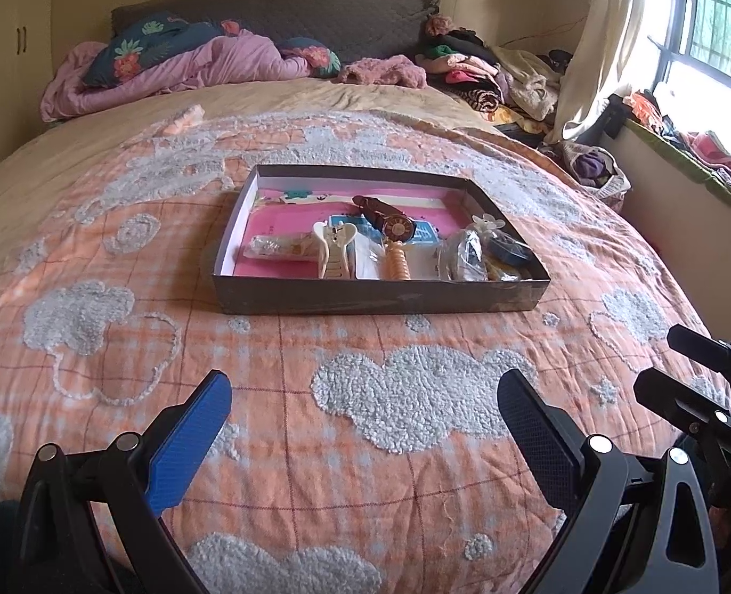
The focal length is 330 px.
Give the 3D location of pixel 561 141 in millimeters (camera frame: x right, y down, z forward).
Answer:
(1064, -823, 1396)

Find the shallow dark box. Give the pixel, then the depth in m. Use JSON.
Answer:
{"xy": [379, 300], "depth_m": 0.264}

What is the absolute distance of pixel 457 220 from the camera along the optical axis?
1.352ft

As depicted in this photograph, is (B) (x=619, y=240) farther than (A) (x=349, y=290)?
Yes

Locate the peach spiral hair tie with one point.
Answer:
(398, 265)

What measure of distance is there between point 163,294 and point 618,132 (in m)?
2.222

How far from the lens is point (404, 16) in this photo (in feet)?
4.851

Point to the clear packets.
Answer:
[464, 260]

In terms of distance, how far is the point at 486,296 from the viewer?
27.9 centimetres

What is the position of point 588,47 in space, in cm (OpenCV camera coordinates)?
(125.2, -136.9, 109.3)

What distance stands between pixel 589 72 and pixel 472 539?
204.7 cm

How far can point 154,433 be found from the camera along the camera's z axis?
68 mm

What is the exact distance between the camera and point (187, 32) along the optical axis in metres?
0.960

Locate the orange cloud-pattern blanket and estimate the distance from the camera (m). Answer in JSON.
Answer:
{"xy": [257, 361], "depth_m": 0.228}

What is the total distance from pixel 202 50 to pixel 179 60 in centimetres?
11.3

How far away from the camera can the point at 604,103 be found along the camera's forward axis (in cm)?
126.3

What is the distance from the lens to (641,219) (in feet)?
4.194

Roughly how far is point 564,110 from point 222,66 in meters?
1.727

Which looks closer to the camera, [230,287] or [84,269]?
[230,287]

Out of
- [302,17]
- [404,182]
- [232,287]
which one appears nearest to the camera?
[232,287]

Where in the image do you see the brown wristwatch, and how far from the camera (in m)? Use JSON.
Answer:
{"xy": [396, 225], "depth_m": 0.342}

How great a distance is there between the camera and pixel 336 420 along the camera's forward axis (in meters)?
0.210
